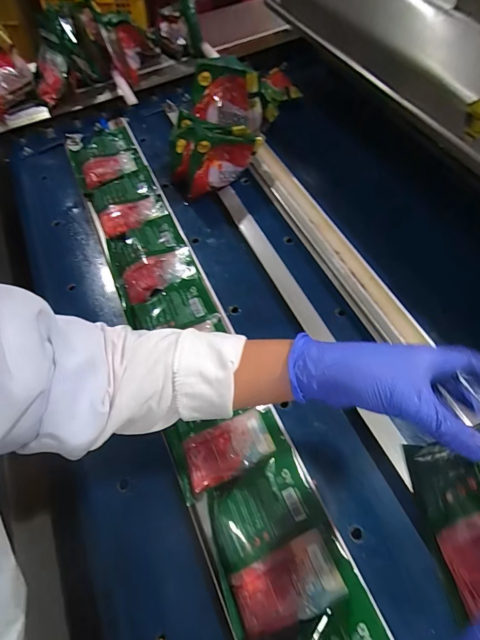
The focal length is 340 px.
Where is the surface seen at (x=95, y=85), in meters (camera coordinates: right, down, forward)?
(-0.339, -0.548, 0.805)

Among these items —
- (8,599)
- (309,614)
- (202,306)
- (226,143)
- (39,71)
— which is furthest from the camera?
(39,71)

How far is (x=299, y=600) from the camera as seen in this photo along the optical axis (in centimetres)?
33.2

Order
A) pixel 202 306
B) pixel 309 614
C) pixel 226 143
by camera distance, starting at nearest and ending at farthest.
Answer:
pixel 309 614 → pixel 202 306 → pixel 226 143

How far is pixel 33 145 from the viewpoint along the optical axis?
2.593 feet

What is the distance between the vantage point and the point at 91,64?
0.768 metres

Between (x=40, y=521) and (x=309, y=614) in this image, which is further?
(x=40, y=521)

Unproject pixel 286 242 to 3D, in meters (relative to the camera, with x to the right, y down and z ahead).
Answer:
(0.080, -0.132, 0.590)

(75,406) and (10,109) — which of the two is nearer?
(75,406)

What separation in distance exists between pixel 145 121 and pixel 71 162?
0.202 metres

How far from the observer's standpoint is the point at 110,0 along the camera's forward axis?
126.6 cm

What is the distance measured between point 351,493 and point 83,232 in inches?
23.41

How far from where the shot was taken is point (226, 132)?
58.7cm

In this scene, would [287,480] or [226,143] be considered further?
[226,143]

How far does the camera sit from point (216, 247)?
0.588 metres

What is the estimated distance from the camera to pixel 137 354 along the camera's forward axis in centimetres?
28.3

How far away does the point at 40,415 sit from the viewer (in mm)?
246

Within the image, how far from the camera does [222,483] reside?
0.394 m

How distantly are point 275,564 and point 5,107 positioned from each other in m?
1.036

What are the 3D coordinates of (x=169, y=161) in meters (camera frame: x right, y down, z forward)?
(-0.146, -0.329, 0.714)

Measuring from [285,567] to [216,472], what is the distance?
0.377 feet

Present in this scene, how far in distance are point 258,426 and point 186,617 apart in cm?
21.6

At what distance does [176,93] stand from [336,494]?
2.956 feet
